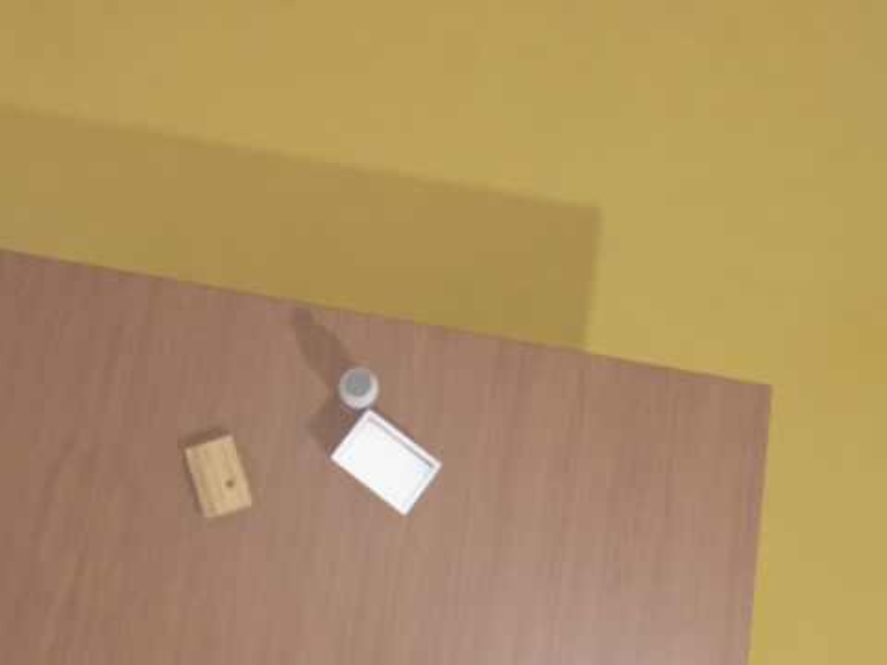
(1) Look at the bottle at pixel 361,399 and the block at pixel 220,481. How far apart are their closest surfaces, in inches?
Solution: 5.6 inches.
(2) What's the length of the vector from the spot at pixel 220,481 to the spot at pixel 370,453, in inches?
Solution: 7.4 inches.
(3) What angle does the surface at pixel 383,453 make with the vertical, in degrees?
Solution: 90°.
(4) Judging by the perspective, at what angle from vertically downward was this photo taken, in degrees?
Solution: 13°.
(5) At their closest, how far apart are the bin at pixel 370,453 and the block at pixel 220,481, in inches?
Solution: 4.3 inches.
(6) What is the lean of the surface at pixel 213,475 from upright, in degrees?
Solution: 90°.
